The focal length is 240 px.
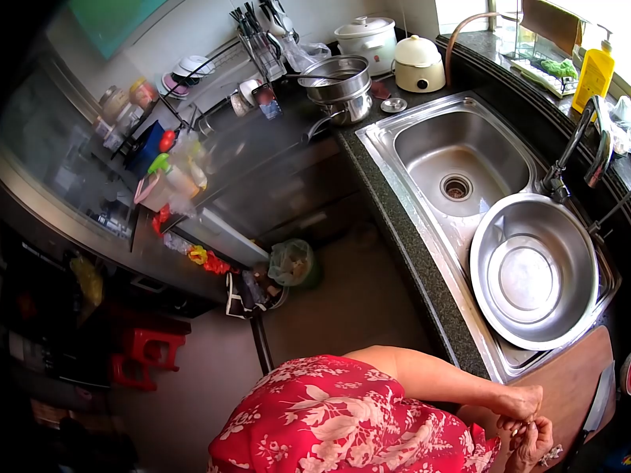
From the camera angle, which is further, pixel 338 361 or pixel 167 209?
pixel 167 209

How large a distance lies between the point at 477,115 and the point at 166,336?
251.7 cm

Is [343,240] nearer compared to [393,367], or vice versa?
[393,367]

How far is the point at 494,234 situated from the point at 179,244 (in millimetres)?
1252

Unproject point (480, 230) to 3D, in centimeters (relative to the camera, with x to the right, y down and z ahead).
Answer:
(33.3, -1.4, 41.1)

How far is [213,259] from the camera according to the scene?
3.996ft

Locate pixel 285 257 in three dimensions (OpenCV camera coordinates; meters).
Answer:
(-0.160, 0.111, 1.268)

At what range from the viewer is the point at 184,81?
0.736 meters

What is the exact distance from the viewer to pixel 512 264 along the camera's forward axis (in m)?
0.426

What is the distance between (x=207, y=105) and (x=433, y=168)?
43.27 inches

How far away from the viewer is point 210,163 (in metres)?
0.911

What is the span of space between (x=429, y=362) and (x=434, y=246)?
26.2 cm

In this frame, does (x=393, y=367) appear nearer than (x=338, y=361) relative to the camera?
No

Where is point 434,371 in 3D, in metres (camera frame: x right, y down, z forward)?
(0.154, 0.184, 0.260)

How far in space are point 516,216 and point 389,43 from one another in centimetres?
74.1

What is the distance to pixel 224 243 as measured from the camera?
1208mm

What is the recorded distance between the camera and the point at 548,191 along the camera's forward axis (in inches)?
14.95

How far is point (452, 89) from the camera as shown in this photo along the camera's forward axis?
25.02 inches

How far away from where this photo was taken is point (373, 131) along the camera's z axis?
662 millimetres

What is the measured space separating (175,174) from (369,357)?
2.965 ft

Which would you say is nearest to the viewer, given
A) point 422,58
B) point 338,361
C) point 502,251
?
point 338,361

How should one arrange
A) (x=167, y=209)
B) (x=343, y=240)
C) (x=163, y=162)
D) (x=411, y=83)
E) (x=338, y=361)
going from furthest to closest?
1. (x=343, y=240)
2. (x=167, y=209)
3. (x=163, y=162)
4. (x=411, y=83)
5. (x=338, y=361)

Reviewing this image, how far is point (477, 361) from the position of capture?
332 mm
